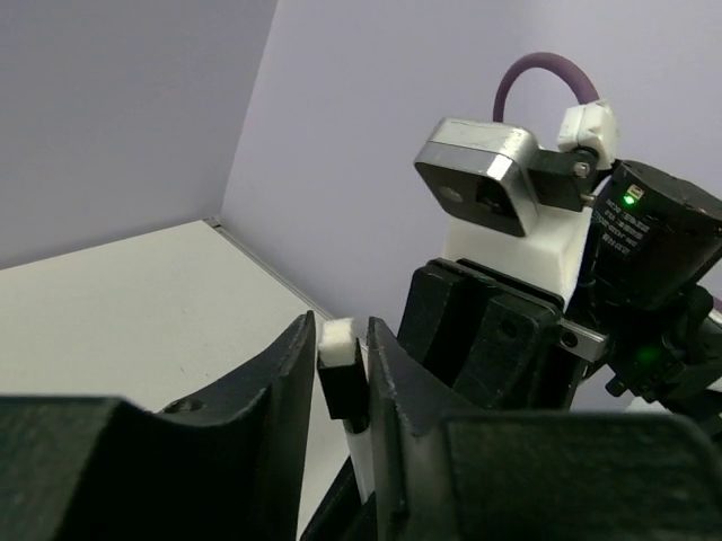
Prompt: what depth is the surface at (x=359, y=272) at
Response: 870 millimeters

Prompt: The surface at (x=222, y=335): how much farther than the surface at (x=388, y=405)?
Response: 647 millimeters

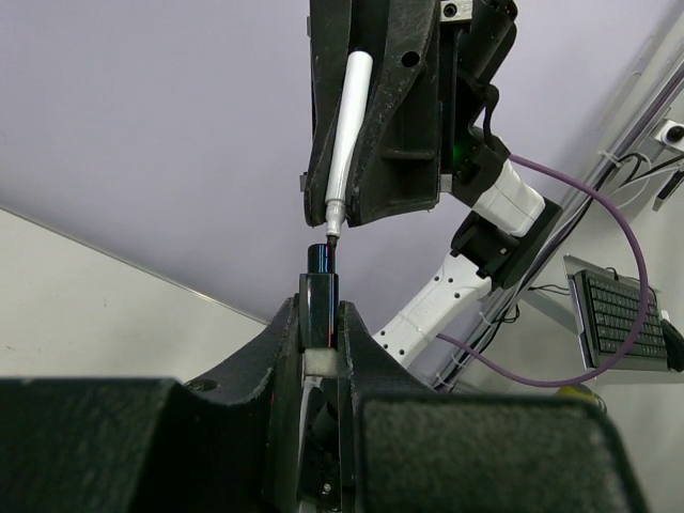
Prompt: what depth is the surface at (x=133, y=218) at
Response: 787 millimeters

Prompt: The surface at (x=114, y=232): how much farther than the surface at (x=126, y=63)?
Response: 115 millimeters

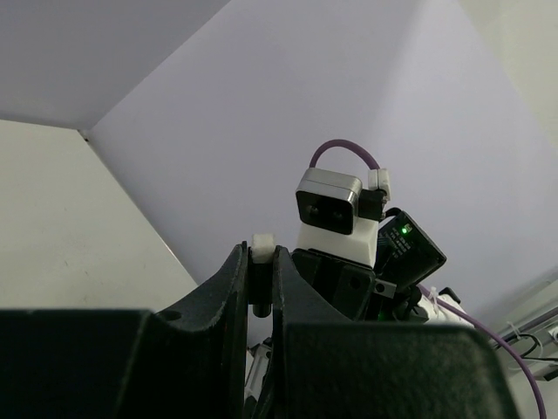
Prompt: what depth is the surface at (x=484, y=137) at
Response: 772 millimeters

Prompt: The surface at (x=486, y=241): how much farther than the surface at (x=117, y=271)?
Response: 173 millimeters

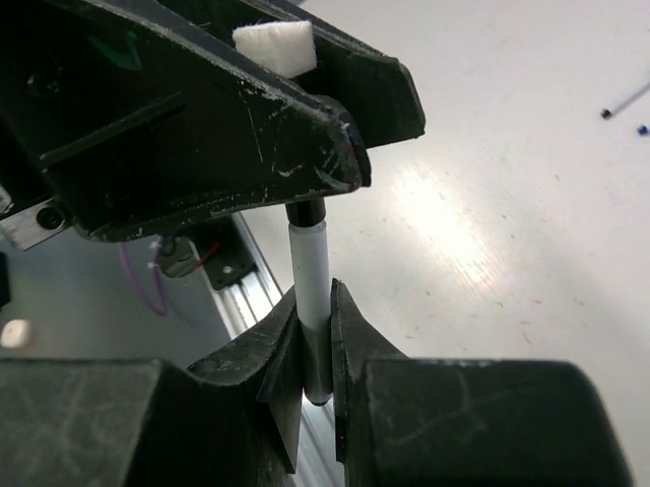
Prompt: what depth is the surface at (x=538, y=242) at
Response: 446 millimeters

